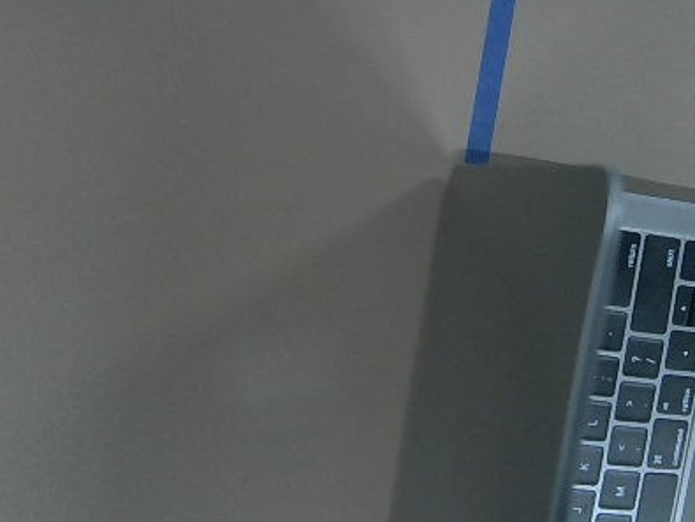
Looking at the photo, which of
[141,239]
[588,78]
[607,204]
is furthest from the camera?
[588,78]

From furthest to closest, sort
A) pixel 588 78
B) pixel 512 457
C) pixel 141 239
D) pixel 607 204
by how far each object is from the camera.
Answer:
pixel 588 78, pixel 141 239, pixel 512 457, pixel 607 204

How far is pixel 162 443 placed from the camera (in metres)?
0.311

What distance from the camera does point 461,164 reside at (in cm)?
31.1

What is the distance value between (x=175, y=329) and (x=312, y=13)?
0.127 meters

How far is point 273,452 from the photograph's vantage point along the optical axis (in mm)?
319

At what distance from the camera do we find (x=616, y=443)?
1.065 ft

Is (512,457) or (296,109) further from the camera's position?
(296,109)

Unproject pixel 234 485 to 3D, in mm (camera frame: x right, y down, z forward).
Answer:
(-42, 85, 318)

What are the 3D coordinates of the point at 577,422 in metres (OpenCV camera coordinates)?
(0.049, 0.034, 0.172)

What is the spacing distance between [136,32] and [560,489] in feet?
0.694

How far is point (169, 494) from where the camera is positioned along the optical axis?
12.37 inches

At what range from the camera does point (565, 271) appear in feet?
0.602

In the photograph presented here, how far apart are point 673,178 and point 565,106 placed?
57 mm

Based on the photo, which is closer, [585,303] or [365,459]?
[585,303]

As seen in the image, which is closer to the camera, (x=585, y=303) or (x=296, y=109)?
(x=585, y=303)

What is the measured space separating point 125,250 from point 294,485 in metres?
0.111

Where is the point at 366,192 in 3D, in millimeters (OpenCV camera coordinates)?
(7, -26, 312)

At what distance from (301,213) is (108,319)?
0.261 ft

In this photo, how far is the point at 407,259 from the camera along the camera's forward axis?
318 mm

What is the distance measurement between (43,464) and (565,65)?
9.77 inches

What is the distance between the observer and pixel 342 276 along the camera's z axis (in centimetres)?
31.5

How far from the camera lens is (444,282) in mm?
308
